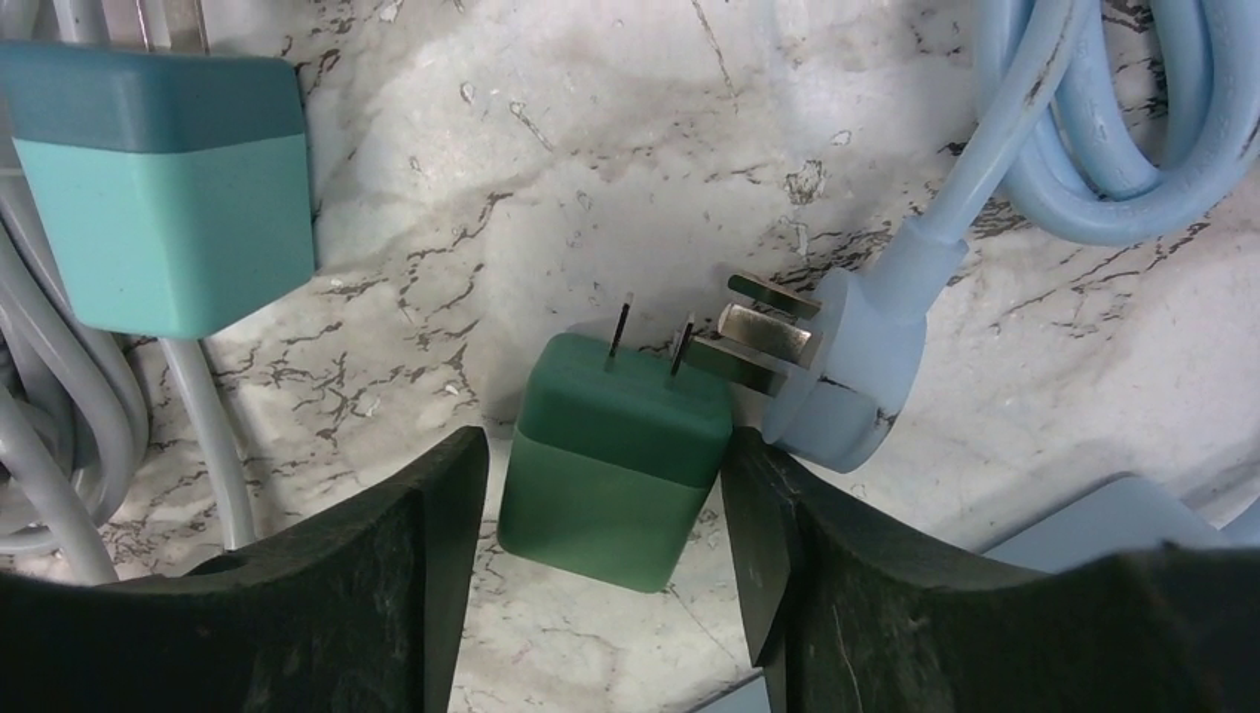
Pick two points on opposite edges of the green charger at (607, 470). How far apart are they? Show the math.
True span: about 4.9 cm
Opposite edges: (574, 572), (647, 354)
Apparent span = sqrt((647 - 574)^2 + (572 - 354)^2) = 230 px
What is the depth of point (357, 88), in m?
0.13
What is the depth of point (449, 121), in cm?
12.9
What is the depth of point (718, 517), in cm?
16.0
